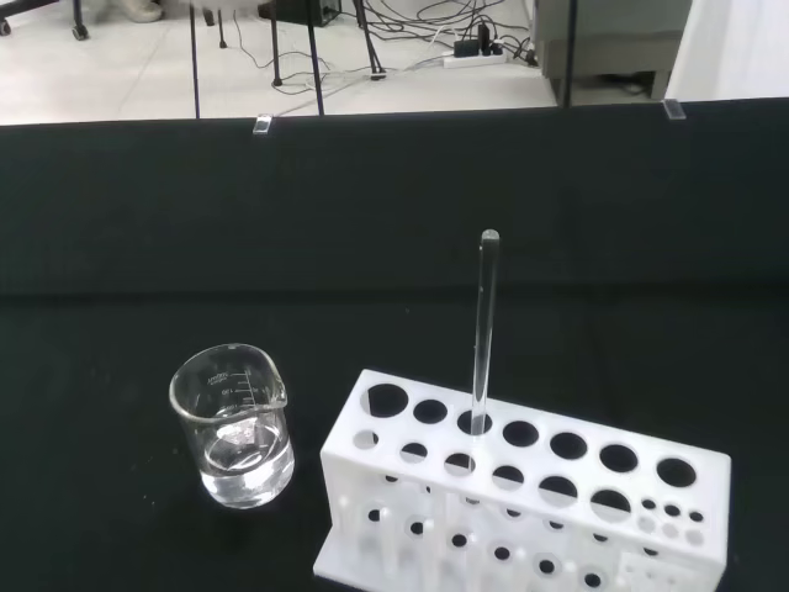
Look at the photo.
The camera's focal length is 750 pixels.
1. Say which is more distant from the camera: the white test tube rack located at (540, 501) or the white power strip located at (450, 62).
I'd go with the white power strip.
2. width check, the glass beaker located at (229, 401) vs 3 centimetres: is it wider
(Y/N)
Y
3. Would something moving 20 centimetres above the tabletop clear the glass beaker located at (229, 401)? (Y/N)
Y
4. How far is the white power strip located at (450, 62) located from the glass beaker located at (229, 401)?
Close to 241.4 centimetres.
